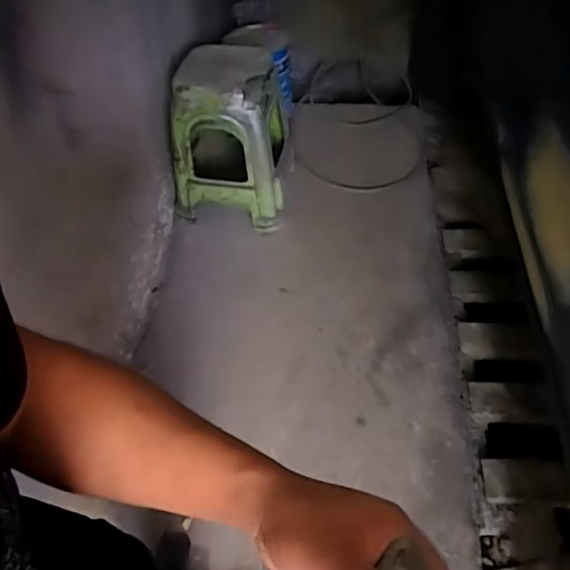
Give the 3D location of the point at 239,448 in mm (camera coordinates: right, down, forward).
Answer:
(-29, 106, 350)

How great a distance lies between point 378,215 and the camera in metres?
1.887

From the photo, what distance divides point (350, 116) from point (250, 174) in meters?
0.667

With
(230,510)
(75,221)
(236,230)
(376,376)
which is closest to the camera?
(230,510)

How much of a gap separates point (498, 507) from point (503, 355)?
42.9 cm

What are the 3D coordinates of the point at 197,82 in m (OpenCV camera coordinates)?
(-0.244, -0.564, 1.520)

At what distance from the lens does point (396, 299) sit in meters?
1.667

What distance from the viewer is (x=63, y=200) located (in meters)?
1.196

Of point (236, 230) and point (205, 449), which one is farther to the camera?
point (236, 230)

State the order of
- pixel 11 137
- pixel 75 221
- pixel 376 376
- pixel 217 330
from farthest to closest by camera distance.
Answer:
pixel 217 330, pixel 376 376, pixel 75 221, pixel 11 137

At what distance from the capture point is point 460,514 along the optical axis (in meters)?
1.234

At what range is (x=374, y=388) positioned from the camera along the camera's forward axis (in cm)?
145.8

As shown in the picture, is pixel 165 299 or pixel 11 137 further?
pixel 165 299

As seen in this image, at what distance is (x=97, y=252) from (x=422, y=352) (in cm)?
91.3

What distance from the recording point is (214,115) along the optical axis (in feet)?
5.038

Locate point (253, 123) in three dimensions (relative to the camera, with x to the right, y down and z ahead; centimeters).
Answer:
(-8.8, -45.1, 152.1)

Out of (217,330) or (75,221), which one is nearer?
(75,221)

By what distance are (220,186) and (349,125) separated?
26.02 inches

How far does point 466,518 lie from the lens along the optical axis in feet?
4.035

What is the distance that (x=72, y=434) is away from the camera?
35.3 cm

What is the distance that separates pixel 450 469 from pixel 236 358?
649 millimetres

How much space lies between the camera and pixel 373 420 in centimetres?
139.6

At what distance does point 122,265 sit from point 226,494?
1.246 m
